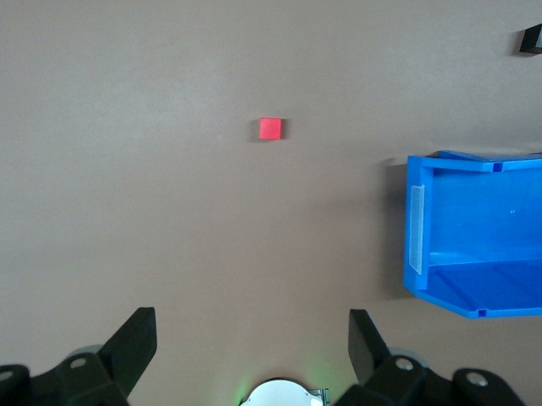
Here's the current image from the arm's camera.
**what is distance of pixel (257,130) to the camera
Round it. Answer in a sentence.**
The camera sees pixel (257,130) at a depth of 58 cm.

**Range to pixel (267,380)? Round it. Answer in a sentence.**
The distance between the lens and pixel (267,380) is 70 cm.

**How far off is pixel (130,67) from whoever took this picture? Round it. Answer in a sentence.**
The camera sees pixel (130,67) at a depth of 56 cm.

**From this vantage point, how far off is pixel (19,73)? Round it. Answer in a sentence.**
The distance from the camera to pixel (19,73) is 56 cm.

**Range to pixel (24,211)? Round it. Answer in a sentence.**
Pixel (24,211) lies at roughly 62 cm from the camera.

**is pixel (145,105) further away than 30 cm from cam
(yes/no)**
Yes.

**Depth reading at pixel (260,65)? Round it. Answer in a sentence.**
Pixel (260,65) sits 55 cm from the camera.

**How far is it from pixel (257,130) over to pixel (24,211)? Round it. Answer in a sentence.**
Going straight from pixel (257,130) to pixel (24,211) covers 47 cm.

